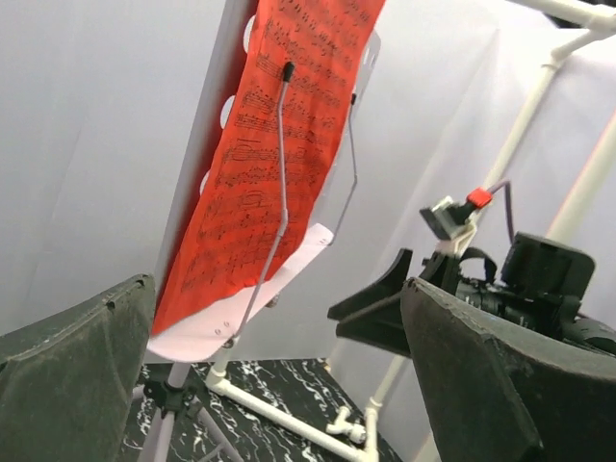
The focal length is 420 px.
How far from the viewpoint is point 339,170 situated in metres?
0.932

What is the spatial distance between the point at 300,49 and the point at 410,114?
73.8cm

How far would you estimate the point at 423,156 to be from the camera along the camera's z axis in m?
1.050

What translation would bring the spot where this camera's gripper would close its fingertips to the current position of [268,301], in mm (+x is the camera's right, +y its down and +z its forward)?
(-23, 42, 209)

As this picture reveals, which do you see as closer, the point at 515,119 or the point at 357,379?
the point at 515,119

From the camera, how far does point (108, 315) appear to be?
0.107 meters

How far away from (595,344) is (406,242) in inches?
27.49

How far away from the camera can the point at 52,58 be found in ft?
1.858

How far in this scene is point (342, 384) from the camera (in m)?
1.117

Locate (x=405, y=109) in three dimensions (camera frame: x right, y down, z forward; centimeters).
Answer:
(21.8, -27.4, 95.2)

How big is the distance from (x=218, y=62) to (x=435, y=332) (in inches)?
6.31

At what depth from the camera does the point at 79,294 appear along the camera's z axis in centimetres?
72.7

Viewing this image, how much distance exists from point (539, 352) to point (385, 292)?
0.404 metres

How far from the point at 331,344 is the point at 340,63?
96.5 centimetres

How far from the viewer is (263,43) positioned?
233mm

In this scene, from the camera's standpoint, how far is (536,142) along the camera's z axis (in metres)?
0.850

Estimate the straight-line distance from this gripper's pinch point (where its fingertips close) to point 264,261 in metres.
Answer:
0.231

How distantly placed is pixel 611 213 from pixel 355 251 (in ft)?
1.747

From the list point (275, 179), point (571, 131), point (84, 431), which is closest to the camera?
point (84, 431)

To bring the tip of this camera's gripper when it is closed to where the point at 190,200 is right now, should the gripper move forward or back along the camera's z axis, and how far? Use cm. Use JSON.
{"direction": "forward", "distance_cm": 8.2}

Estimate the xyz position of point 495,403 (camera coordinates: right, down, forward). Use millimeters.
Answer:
(38, 35, 87)

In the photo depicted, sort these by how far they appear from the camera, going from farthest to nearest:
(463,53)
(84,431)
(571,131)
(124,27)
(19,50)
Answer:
(463,53), (571,131), (124,27), (19,50), (84,431)

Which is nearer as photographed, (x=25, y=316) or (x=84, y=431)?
(x=84, y=431)

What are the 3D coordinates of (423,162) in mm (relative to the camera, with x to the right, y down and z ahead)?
(288, -172, 1060)

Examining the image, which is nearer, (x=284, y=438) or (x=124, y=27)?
(x=124, y=27)

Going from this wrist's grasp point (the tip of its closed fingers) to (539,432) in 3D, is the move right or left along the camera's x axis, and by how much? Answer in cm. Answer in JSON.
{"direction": "right", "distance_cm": 5.1}

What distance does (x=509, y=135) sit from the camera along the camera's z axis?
2.863 feet
